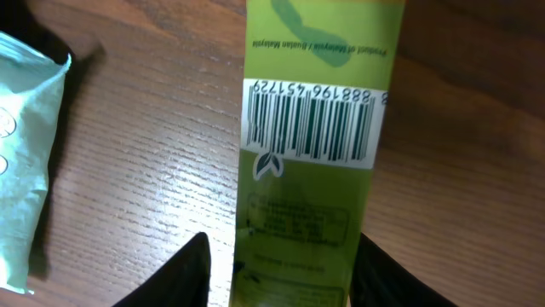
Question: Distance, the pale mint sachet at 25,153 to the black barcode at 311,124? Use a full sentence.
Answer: Going straight from the pale mint sachet at 25,153 to the black barcode at 311,124 covers 13 cm.

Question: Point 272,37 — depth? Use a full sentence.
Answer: Judging by eye, point 272,37 is 6 cm from the camera.

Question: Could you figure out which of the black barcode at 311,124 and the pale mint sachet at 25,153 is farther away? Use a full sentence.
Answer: Looking at the black barcode at 311,124 and the pale mint sachet at 25,153, the one further back is the pale mint sachet.

